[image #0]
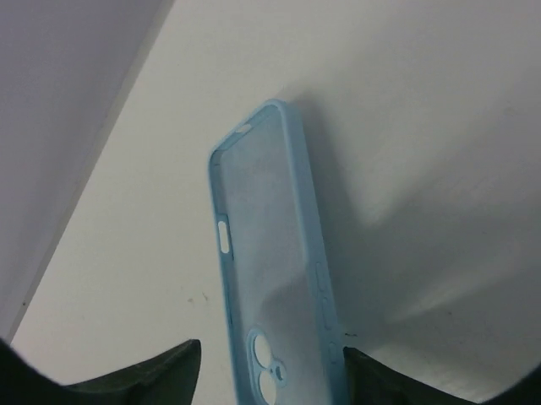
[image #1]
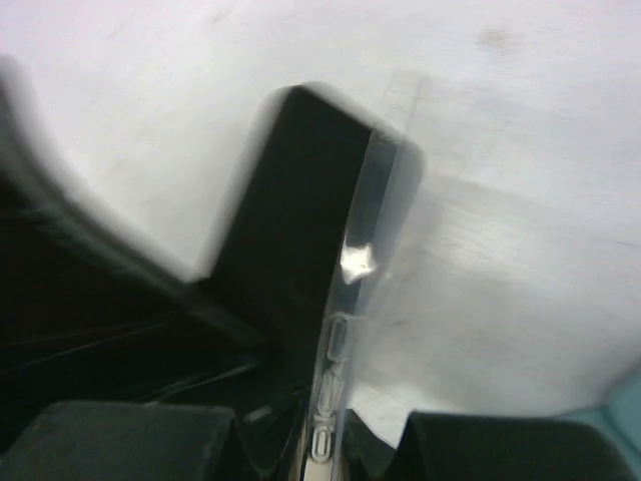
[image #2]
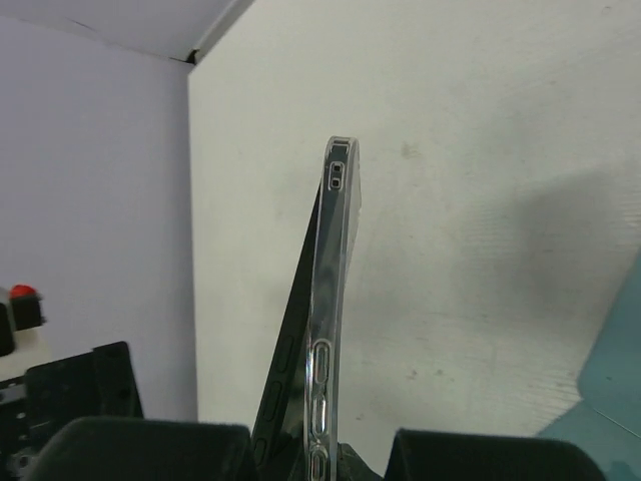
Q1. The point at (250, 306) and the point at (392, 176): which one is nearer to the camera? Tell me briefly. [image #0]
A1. the point at (392, 176)

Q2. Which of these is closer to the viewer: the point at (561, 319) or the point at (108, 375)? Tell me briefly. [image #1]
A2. The point at (108, 375), I think.

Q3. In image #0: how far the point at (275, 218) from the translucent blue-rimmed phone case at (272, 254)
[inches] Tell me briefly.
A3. Roughly 0.7 inches.

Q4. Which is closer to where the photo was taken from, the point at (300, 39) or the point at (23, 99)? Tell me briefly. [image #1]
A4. That's the point at (300, 39).

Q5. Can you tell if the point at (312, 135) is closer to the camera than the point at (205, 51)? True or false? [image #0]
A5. true

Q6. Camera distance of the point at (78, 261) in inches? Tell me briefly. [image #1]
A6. Its depth is about 4.1 inches.

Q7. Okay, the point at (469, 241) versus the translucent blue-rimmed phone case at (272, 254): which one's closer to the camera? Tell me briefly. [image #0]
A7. The point at (469, 241) is closer to the camera.

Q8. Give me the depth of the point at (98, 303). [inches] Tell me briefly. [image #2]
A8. About 25.0 inches from the camera.

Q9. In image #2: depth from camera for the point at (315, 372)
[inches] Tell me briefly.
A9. I'd estimate 4.0 inches.

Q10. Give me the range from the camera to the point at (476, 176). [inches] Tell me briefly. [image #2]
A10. 9.9 inches.

